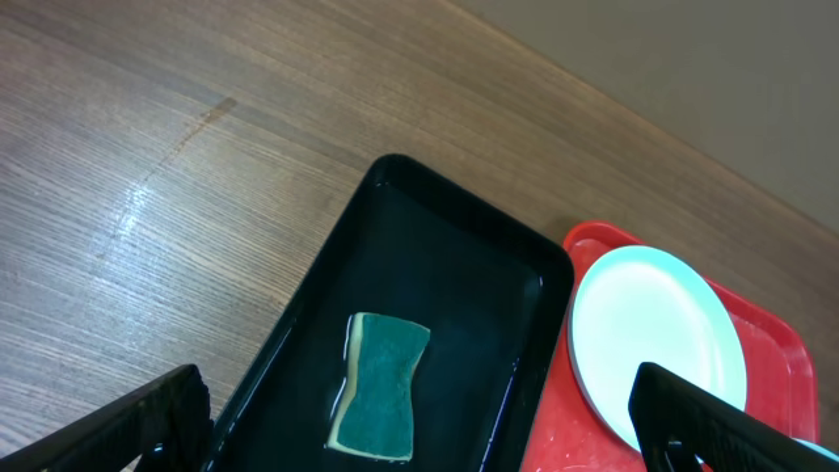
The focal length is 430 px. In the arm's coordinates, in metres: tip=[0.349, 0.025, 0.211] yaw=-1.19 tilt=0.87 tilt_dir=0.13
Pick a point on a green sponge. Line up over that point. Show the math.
Green sponge: pixel (371, 433)
Spot straight below the gripper: (323, 399)
Error right in the picture ≈ 0.020 m
Error up in the picture ≈ -0.018 m
Picture right, in the arm's axes = (cos(yaw), sin(yaw)) = (cos(-1.19), sin(-1.19)) = (0.372, -0.928)
Picture up, in the arm's axes = (-sin(yaw), cos(yaw)) = (0.928, 0.372)
Move = error right · picture right + error up · picture up = 0.020 · (0.372, -0.928) + (-0.018) · (0.928, 0.372) = (-0.009, -0.025) m
Target = tip + move = (0.349, 0.025) + (-0.009, -0.025) = (0.340, 0.000) m
Length of the move = √((-0.009)² + (-0.025)²) = 0.027 m
Already lined up (within 0.02 m)? 0.027 ≥ 0.02, so no
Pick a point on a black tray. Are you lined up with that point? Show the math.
Black tray: pixel (429, 261)
Spot straight below the gripper: (323, 399)
Error right in the picture ≈ 0.076 m
Error up in the picture ≈ 0.107 m
Picture right, in the arm's axes = (cos(yaw), sin(yaw)) = (cos(-1.19), sin(-1.19)) = (0.372, -0.928)
Picture up, in the arm's axes = (-sin(yaw), cos(yaw)) = (0.928, 0.372)
Move = error right · picture right + error up · picture up = 0.076 · (0.372, -0.928) + 0.107 · (0.928, 0.372) = (0.128, -0.031) m
Target = tip + move = (0.349, 0.025) + (0.128, -0.031) = (0.477, -0.006) m
Length of the move = √(0.128² + (-0.031)²) = 0.132 m
Lined up (within 0.02 m)? 0.132 ≥ 0.02, so no
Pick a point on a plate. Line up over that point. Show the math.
Plate: pixel (648, 314)
Spot straight below the gripper: (323, 399)
Error right in the picture ≈ 0.295 m
Error up in the picture ≈ 0.079 m
Picture right, in the arm's axes = (cos(yaw), sin(yaw)) = (cos(-1.19), sin(-1.19)) = (0.372, -0.928)
Picture up, in the arm's axes = (-sin(yaw), cos(yaw)) = (0.928, 0.372)
Move = error right · picture right + error up · picture up = 0.295 · (0.372, -0.928) + 0.079 · (0.928, 0.372) = (0.183, -0.244) m
Target = tip + move = (0.349, 0.025) + (0.183, -0.244) = (0.532, -0.219) m
Length of the move = √(0.183² + (-0.244)²) = 0.305 m
Already lined up (within 0.02 m)? 0.305 ≥ 0.02, so no
